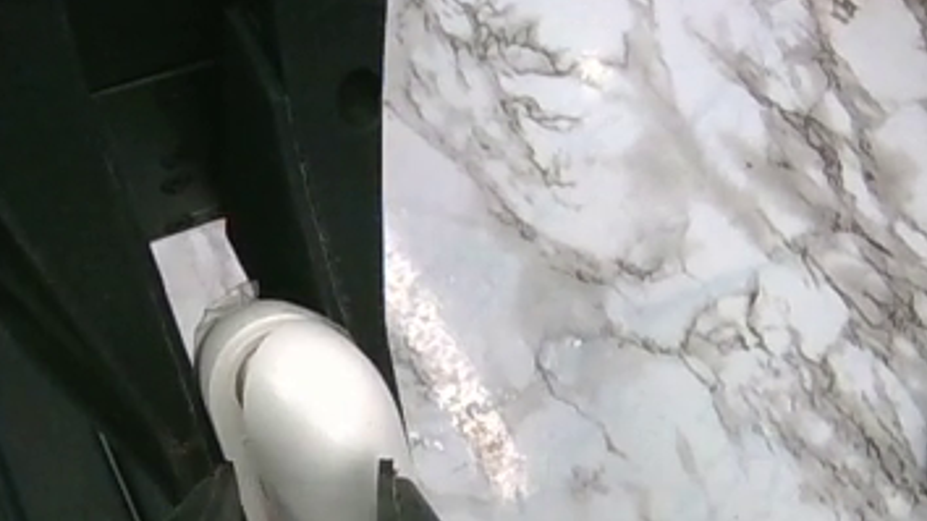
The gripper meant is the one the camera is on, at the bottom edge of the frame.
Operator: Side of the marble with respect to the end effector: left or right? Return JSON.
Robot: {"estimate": "right"}
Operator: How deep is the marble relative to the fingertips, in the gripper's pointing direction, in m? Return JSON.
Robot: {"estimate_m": 0.270}
